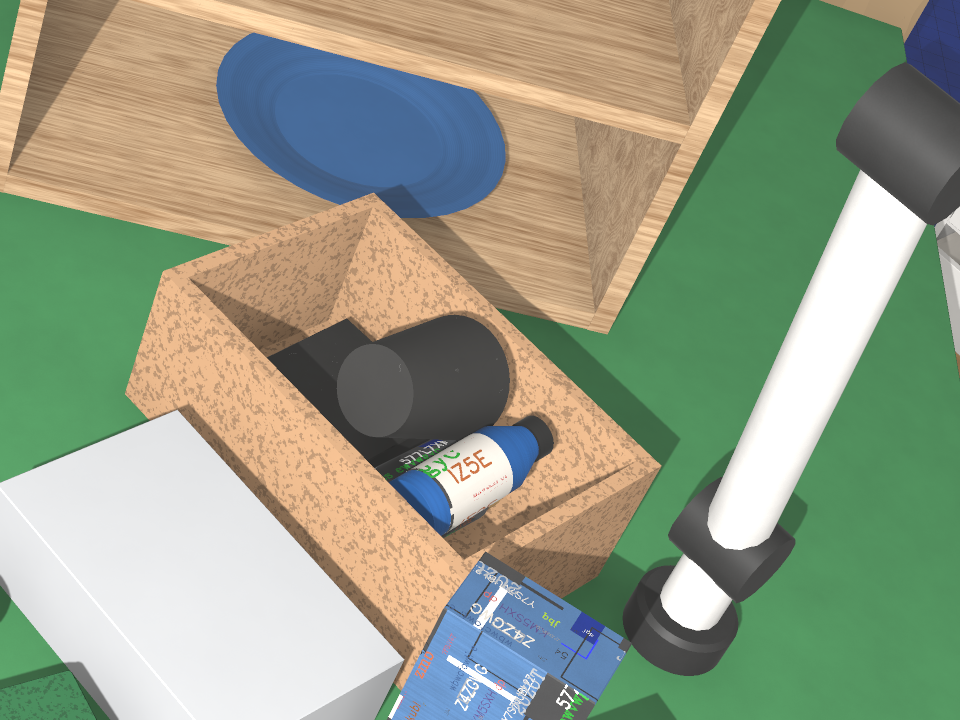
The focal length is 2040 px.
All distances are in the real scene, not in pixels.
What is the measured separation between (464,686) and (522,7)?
59.1 cm

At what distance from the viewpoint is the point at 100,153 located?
1586mm

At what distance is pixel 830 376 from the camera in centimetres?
119.1

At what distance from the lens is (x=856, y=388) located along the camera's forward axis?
1723 millimetres

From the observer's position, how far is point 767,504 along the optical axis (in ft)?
4.275

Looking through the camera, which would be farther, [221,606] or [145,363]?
[145,363]

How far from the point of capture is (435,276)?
146.2 centimetres

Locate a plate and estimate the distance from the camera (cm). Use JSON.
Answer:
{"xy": [360, 128], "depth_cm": 171.3}

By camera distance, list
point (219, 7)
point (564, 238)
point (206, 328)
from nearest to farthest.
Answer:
1. point (206, 328)
2. point (219, 7)
3. point (564, 238)

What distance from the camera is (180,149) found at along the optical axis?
5.320 feet

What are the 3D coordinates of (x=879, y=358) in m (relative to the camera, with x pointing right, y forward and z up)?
(0.345, 1.764, 0.001)

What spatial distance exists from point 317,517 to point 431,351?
13.2cm

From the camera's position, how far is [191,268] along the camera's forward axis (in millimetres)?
1372

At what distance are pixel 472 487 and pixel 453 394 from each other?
0.063 m

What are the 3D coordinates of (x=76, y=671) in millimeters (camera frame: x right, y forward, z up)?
(-247, 1251, -191)

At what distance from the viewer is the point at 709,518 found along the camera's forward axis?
135.3 centimetres

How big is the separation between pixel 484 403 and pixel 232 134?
0.408 meters

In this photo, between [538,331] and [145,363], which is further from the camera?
[538,331]
